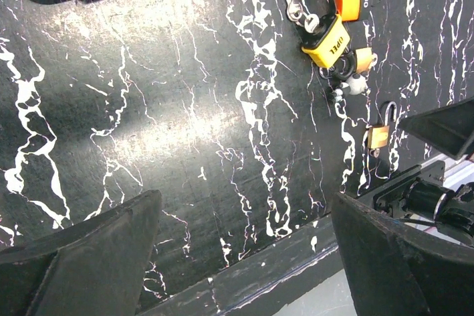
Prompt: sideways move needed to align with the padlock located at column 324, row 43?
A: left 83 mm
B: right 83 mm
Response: B: right 83 mm

